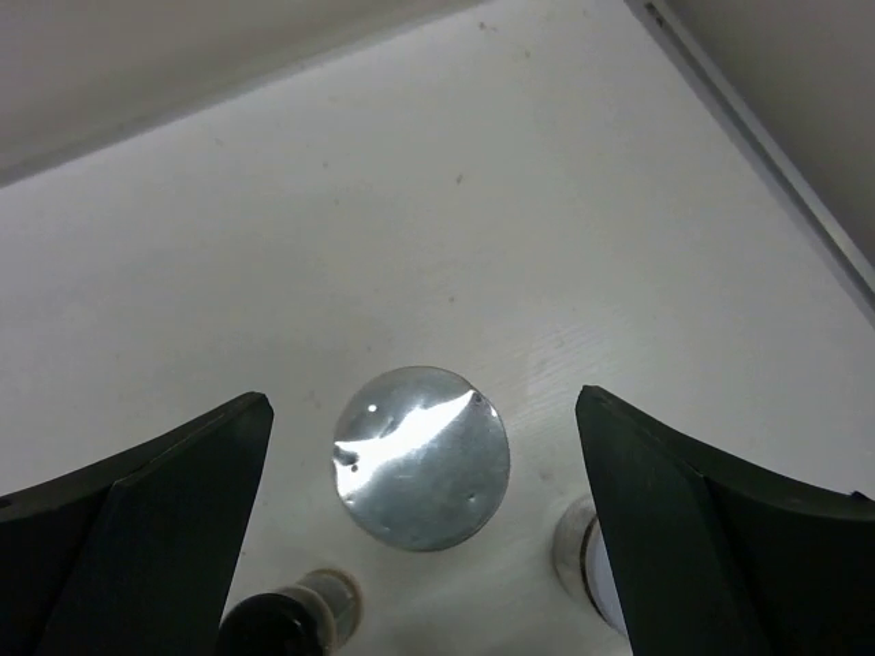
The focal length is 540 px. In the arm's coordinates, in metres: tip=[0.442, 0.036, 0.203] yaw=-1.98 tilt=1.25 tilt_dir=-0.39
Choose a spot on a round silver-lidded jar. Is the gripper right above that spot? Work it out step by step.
Round silver-lidded jar: pixel (423, 458)
Going straight down, the gripper lands at: (428, 418)
Gap right in the picture ~ -0.002 m
Gap up in the picture ~ -0.012 m
Picture right, in the arm's axes = (cos(yaw), sin(yaw)) = (cos(-1.98), sin(-1.98)) = (-0.398, -0.917)
Picture up, in the arm's axes = (-sin(yaw), cos(yaw)) = (0.917, -0.398)
Move = gap right * picture right + gap up * picture up = -0.002 * (-0.398, -0.917) + (-0.012) * (0.917, -0.398) = (-0.010, 0.007) m
Goal = tip + move = (0.442, 0.036) + (-0.010, 0.007) = (0.432, 0.043) m
Length of the move = sqrt((-0.010)**2 + 0.007**2) = 0.012 m
Lined up (within 0.02 m)? 0.012 < 0.02, so yes
